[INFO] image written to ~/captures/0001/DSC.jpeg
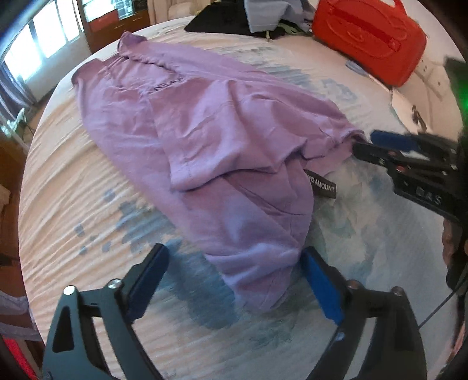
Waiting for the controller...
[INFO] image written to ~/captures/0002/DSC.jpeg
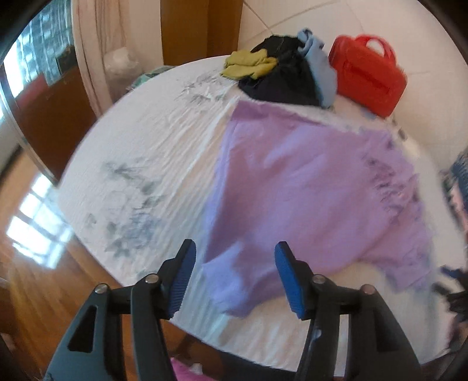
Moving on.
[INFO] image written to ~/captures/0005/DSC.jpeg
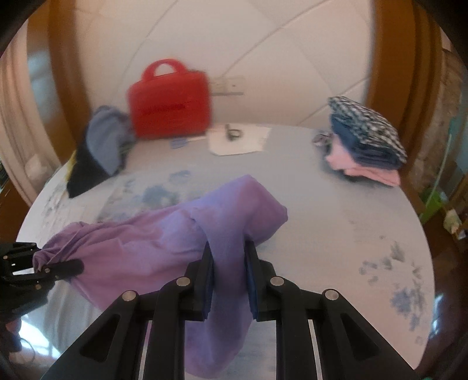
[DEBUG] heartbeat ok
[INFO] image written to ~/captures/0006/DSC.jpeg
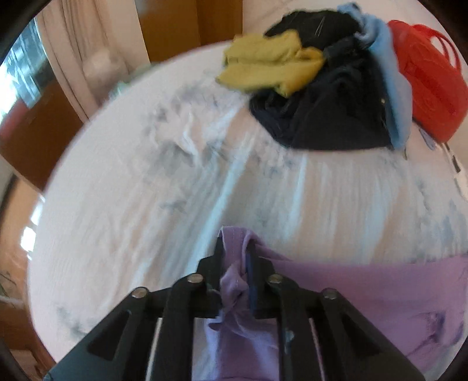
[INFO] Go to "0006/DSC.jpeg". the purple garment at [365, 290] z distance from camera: 10.7 centimetres
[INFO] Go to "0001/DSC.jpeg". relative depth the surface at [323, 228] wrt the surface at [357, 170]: -2.2 centimetres
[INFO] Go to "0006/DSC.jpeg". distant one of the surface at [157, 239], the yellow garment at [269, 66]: the yellow garment at [269, 66]
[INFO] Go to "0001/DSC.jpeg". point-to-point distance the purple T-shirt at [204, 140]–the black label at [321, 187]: 9.4 centimetres
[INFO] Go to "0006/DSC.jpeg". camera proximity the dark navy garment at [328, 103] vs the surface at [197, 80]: the dark navy garment at [328, 103]
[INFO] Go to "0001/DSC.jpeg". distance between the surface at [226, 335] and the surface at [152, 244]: 8.4 centimetres
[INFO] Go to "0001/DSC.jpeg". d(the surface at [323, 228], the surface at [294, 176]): 4.8 centimetres
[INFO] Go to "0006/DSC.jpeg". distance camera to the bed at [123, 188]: 16.8 centimetres
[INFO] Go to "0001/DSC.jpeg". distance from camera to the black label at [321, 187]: 12.7 centimetres
